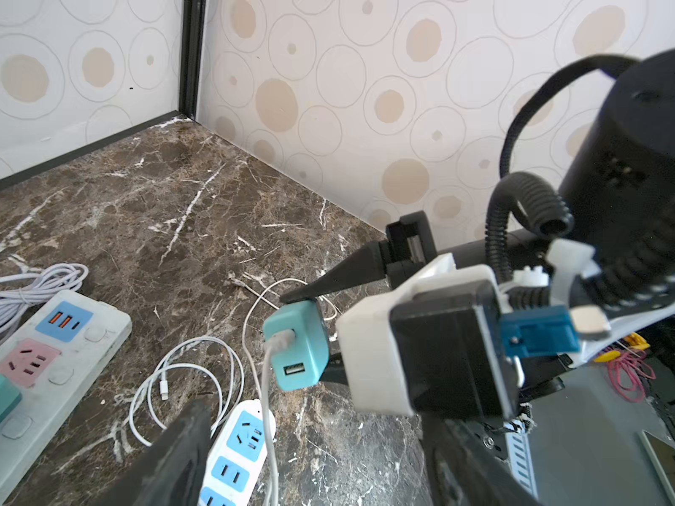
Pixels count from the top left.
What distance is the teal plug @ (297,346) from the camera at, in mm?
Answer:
158 millimetres from the camera.
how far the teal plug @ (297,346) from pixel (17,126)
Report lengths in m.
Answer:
~0.531 metres
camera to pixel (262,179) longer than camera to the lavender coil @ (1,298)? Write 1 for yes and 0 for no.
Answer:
1
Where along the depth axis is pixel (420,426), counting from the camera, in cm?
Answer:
About 40.6 centimetres from the camera.
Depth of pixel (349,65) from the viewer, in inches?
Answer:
21.9 inches from the camera.
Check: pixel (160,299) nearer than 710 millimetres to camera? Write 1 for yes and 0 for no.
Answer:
1
